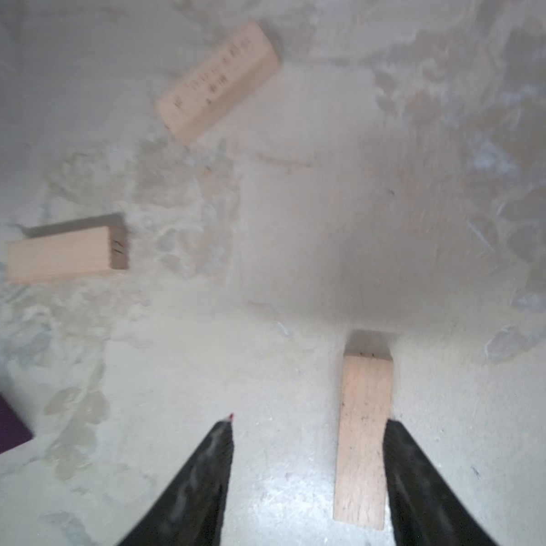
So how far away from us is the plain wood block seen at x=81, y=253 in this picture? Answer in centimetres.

Roughly 18.5 centimetres from the viewpoint.

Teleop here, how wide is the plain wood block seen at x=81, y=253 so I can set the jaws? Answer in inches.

Somewhere near 1.0 inches.

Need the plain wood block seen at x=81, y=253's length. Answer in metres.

It's about 0.078 metres long.

